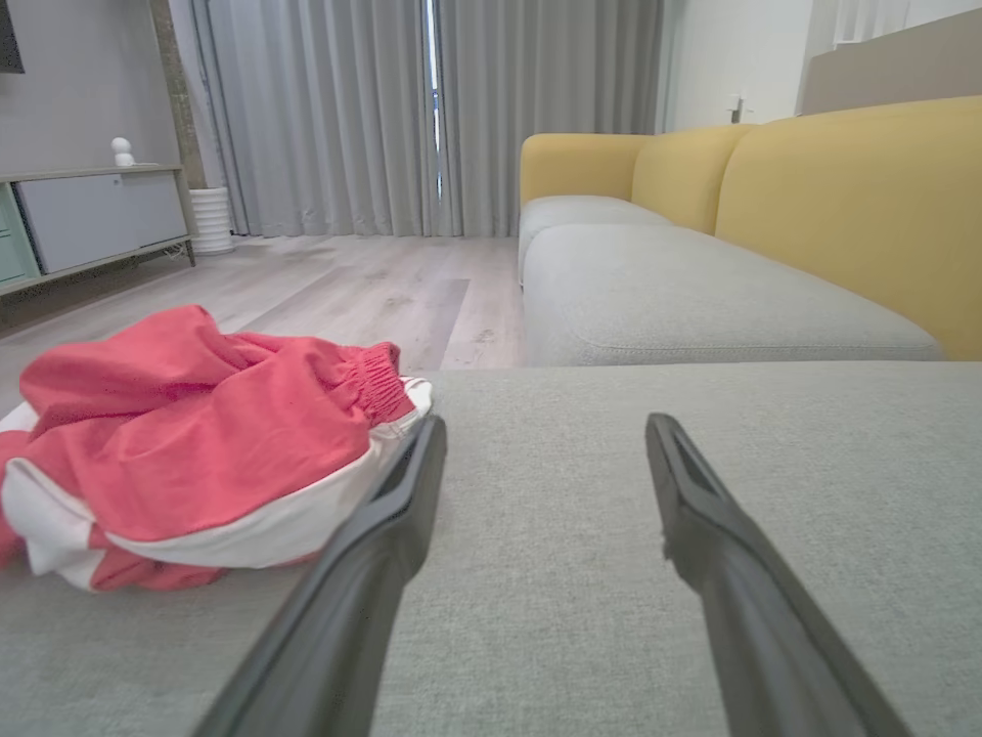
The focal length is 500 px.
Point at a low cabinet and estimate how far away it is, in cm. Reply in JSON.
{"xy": [12, 230], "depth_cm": 157.5}
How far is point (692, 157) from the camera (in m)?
1.810
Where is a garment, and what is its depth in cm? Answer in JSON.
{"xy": [186, 441], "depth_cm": 21.0}
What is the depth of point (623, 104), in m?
3.375
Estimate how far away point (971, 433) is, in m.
0.341
